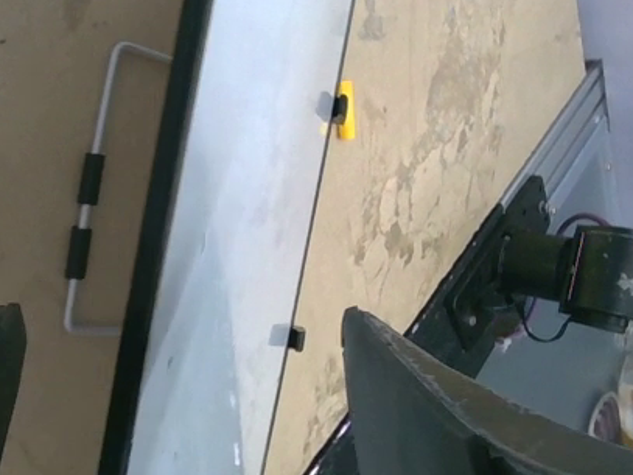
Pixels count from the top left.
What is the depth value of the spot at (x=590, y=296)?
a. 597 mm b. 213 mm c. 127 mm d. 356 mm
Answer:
a
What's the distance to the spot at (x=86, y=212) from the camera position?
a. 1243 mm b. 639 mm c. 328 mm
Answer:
c
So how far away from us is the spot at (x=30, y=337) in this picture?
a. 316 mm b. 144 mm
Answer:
a
